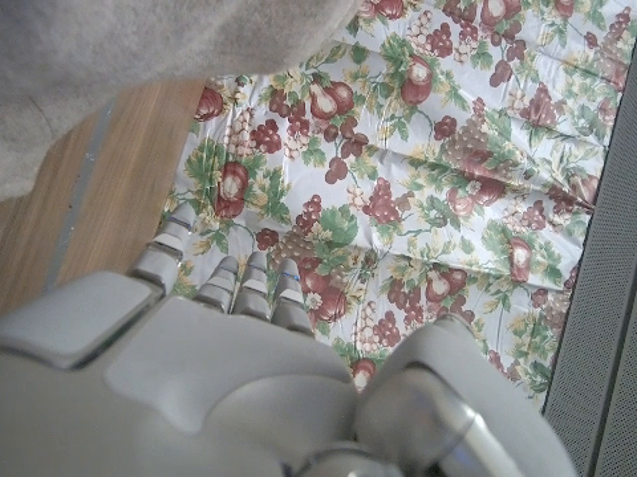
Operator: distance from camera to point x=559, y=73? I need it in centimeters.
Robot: 68.6 cm.
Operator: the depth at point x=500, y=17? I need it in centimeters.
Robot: 65.4 cm.
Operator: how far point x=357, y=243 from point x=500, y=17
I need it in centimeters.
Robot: 54.4 cm.
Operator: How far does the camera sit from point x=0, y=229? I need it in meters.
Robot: 0.185 m.
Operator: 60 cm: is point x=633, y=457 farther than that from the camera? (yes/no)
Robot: Yes.
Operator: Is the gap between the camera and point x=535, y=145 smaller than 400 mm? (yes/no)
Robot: No.
